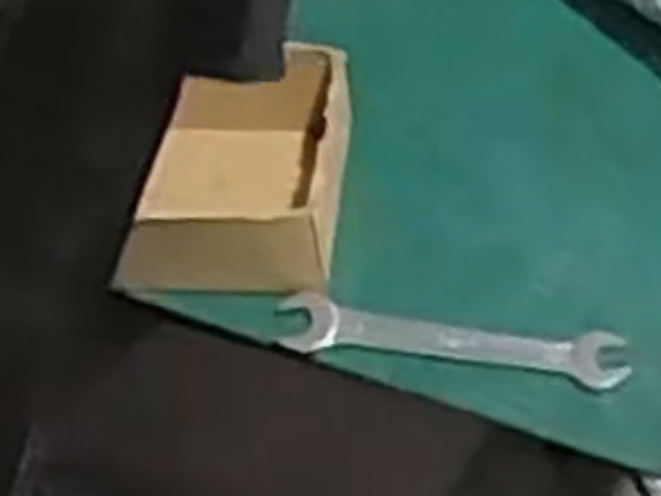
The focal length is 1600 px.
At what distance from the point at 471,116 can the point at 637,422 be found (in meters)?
0.17

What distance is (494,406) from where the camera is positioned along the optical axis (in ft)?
2.02

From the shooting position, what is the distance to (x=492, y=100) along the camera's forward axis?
0.71 m

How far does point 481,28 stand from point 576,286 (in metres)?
0.15

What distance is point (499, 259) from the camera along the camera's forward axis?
0.65 metres

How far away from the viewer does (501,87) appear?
28.03 inches

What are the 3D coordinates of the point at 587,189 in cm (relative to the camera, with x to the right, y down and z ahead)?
(10.9, -2.5, 67.4)

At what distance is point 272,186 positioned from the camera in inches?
27.65

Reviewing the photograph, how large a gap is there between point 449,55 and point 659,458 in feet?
0.73

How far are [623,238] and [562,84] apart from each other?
0.291 feet

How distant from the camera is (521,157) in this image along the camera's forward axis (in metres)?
0.69

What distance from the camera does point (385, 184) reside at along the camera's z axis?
2.213ft

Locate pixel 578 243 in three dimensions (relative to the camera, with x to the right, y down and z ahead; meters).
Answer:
(0.102, -0.002, 0.655)

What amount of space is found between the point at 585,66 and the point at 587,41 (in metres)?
0.01

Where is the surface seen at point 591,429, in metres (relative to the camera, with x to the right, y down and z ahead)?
(0.100, 0.069, 0.605)

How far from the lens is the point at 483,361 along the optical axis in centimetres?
62.5

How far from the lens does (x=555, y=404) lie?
61.1 cm
